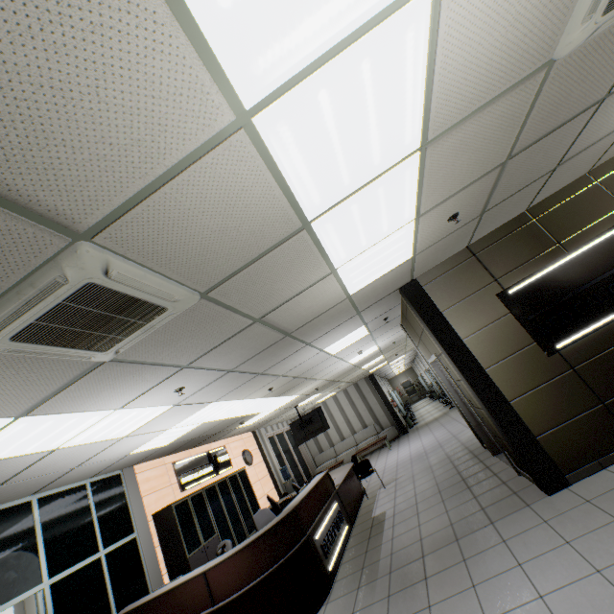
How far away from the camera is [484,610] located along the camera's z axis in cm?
273

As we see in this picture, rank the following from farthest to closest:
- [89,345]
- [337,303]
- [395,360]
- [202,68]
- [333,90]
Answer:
[395,360], [337,303], [89,345], [333,90], [202,68]

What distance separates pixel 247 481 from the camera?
365 inches

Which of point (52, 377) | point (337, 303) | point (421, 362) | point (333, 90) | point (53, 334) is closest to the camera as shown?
point (333, 90)

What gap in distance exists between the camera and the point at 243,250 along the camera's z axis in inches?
87.7

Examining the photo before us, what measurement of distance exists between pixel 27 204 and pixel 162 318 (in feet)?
3.96

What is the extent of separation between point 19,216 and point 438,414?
16.9 m

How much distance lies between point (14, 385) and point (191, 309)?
1355 millimetres

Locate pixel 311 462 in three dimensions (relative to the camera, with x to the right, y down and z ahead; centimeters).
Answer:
(22, 795, 1566)

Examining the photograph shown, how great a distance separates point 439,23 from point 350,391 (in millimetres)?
16176

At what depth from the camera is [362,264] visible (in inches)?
137

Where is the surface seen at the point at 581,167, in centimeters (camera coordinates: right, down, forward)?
(384, -195, 429)

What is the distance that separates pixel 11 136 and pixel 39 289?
824 mm

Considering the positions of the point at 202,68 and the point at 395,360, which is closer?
the point at 202,68

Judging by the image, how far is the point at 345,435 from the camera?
15992 mm

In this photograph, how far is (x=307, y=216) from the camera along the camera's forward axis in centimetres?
225

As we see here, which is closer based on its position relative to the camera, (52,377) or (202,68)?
(202,68)

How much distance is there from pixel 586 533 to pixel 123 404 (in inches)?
195

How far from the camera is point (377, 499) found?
24.7 ft

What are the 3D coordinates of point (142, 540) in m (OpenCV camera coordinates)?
(-3.26, 4.63, 6.09)

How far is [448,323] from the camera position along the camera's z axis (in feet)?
15.3

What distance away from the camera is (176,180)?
1508 mm

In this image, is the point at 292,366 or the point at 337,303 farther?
the point at 292,366
